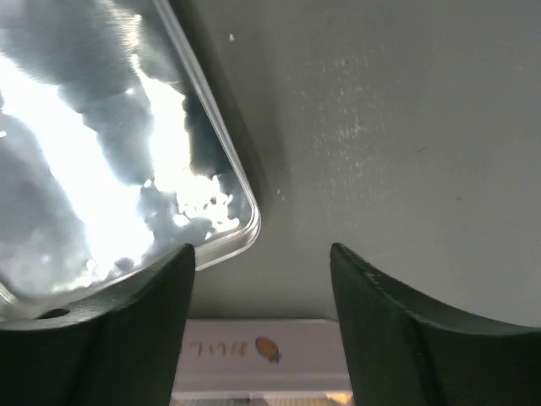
closer one (the surface at x=317, y=289, the surface at x=470, y=366) ... The surface at x=470, y=366
the surface at x=403, y=148 depth (from camera) ... 0.18 meters
camera-to-surface at x=283, y=226 distance ... 0.20 meters
est. distance the surface at x=355, y=111 to the surface at x=187, y=385 ... 0.18 meters
direct distance the surface at x=366, y=189–the surface at x=283, y=226 ... 0.05 meters
3D distance between the surface at x=470, y=366 and the surface at x=317, y=289 ... 0.18 meters
sensor-to-surface at x=187, y=385 distance ... 0.19 meters
